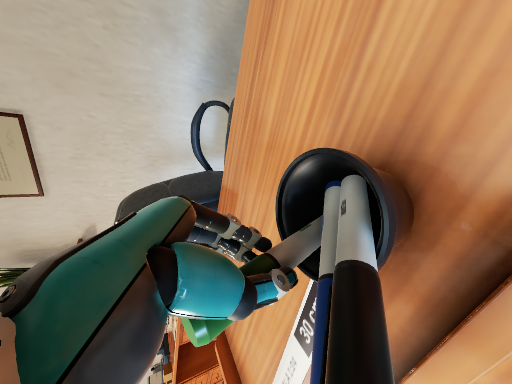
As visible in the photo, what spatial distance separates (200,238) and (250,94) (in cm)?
42.7

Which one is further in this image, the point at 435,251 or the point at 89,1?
the point at 89,1

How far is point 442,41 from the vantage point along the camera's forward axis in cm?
11.0

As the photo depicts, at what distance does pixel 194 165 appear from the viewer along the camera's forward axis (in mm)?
1682

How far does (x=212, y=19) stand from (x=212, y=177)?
1.128 meters

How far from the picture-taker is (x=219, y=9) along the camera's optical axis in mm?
1275

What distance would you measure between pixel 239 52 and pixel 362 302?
1766 millimetres

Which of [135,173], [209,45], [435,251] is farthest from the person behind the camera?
[135,173]

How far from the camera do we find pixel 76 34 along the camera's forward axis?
1042mm

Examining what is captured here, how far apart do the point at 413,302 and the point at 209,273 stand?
0.475ft

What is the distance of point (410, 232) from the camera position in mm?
126

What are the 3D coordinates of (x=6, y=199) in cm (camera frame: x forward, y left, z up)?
(121.5, 158.4, -4.8)

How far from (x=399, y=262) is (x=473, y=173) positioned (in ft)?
0.223

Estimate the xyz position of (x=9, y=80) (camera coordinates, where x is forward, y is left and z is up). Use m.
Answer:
(1.009, 1.299, 0.588)

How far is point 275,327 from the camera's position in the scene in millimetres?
261

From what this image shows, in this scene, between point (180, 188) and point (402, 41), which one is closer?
point (402, 41)

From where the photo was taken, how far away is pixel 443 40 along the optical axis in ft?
0.361

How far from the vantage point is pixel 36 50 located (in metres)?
1.005

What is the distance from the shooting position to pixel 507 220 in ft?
0.303

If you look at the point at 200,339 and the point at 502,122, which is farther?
the point at 502,122

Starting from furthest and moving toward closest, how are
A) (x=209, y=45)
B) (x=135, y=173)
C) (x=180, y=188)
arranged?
(x=135, y=173), (x=209, y=45), (x=180, y=188)

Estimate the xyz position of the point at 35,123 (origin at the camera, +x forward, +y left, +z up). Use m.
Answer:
(1.123, 1.294, 0.402)

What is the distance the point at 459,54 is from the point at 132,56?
1.586 m
